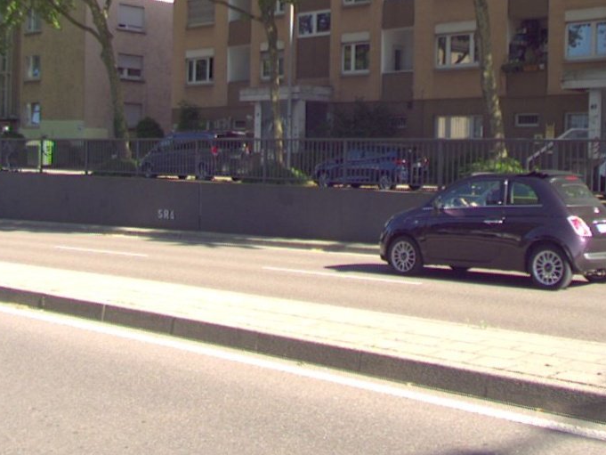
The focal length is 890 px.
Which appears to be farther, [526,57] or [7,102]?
[7,102]

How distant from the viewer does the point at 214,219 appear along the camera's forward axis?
2075cm

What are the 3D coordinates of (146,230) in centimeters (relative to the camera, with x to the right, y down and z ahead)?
(-391, 4, 2252)

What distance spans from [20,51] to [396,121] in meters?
29.2

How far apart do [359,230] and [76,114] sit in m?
35.0

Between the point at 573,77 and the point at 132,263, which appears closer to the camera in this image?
the point at 132,263

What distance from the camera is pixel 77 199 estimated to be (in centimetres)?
2459

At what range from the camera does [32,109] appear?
53.1 m

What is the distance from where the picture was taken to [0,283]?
9.68 metres

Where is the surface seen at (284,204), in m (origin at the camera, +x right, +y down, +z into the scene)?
(-0.39, -0.49, 19.19)

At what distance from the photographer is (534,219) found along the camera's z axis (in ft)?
36.9

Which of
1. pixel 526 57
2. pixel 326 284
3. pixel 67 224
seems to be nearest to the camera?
pixel 326 284

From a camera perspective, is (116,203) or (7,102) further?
(7,102)

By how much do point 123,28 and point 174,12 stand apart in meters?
8.44

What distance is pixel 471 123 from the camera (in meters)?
31.6

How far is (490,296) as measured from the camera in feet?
35.5

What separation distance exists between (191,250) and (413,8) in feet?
59.6

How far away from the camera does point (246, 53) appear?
41284 mm

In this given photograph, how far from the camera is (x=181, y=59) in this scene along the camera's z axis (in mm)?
42886

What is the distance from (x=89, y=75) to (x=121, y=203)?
91.4 ft

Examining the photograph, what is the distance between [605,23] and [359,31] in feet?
33.8

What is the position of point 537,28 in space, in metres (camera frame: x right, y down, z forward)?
(8.45, -6.90, 31.13)

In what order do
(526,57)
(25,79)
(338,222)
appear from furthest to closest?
(25,79) > (526,57) > (338,222)
